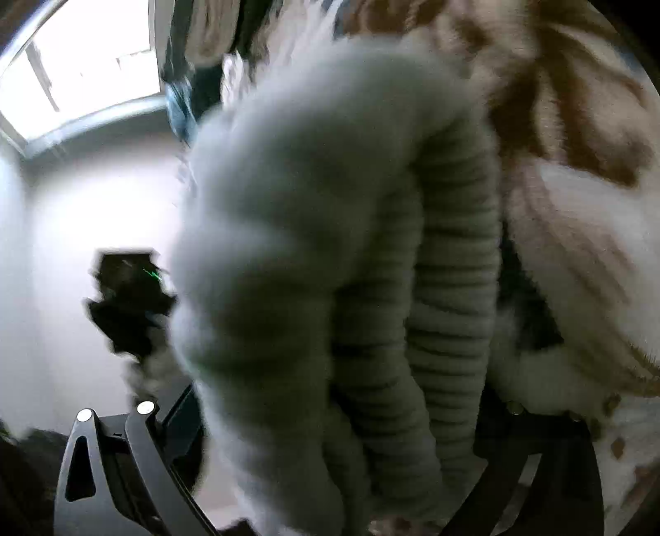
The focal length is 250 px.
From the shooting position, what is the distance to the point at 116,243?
1696 mm

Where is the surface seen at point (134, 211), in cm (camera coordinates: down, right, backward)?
(-64.4, -185.6, -176.7)

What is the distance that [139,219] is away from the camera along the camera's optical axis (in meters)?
1.80

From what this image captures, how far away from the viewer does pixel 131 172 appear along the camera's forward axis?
1.72 meters

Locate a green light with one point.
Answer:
[152, 274]

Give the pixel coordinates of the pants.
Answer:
(297, 231)

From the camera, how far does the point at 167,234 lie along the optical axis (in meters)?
1.95

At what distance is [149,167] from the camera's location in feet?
5.80

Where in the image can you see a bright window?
[83,70]

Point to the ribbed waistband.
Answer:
[446, 313]

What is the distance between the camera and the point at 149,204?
6.012 ft

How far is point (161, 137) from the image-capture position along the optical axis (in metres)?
1.67

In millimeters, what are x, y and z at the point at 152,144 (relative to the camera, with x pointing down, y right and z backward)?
(-1294, -1702, -1685)

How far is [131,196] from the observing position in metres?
1.74
